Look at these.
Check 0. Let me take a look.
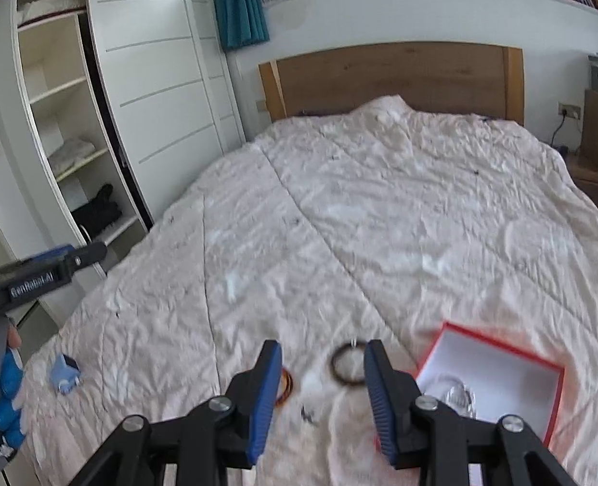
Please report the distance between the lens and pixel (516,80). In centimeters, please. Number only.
109.5
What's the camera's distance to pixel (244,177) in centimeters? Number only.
110.0
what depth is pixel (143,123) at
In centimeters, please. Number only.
120.1
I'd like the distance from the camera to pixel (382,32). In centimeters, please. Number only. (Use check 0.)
132.1
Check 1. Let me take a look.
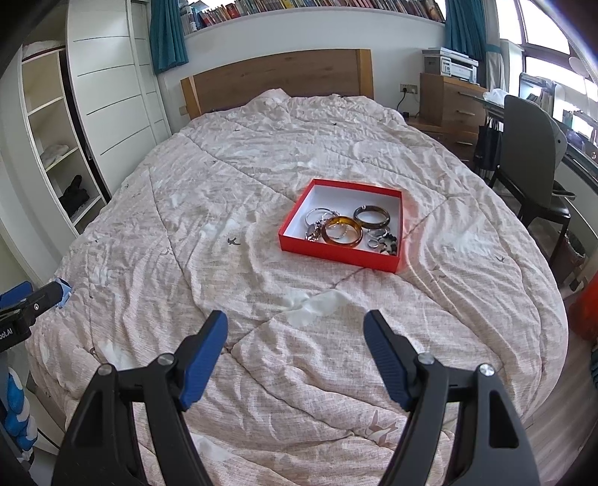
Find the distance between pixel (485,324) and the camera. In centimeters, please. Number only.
23.6
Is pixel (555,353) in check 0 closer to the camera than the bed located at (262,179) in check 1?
yes
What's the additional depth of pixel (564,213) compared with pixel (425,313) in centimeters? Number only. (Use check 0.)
12.2
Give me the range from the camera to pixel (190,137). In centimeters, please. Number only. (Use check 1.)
115.8
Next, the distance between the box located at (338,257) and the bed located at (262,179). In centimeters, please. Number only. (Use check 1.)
36.1
